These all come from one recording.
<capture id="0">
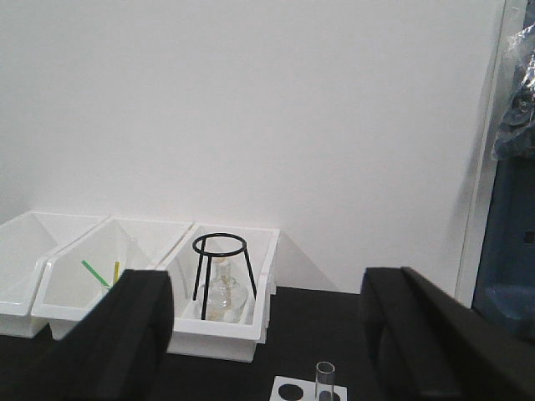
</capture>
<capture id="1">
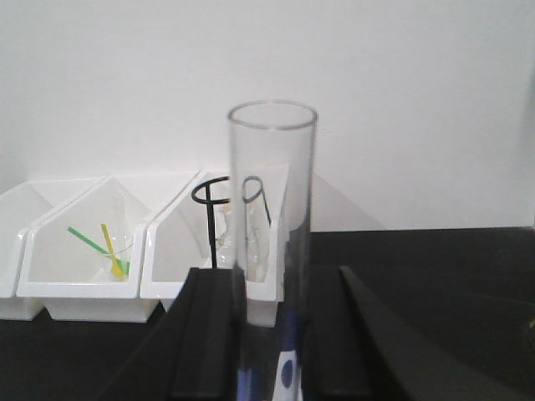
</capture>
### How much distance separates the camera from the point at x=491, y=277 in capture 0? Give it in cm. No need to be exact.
About 68 centimeters.

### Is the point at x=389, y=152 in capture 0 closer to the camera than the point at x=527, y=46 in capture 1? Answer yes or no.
No.

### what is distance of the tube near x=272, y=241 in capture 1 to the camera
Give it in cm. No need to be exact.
About 41 centimeters.

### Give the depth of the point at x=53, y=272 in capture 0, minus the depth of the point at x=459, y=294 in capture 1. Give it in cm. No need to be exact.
11 centimeters.

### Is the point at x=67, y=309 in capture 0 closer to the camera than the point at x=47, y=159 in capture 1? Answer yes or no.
Yes.

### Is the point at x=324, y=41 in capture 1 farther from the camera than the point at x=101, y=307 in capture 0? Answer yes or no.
Yes.

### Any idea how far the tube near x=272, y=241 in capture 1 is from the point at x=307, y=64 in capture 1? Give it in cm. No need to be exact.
About 27 centimeters.

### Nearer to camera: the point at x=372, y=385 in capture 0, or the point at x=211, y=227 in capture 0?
The point at x=372, y=385 in capture 0.

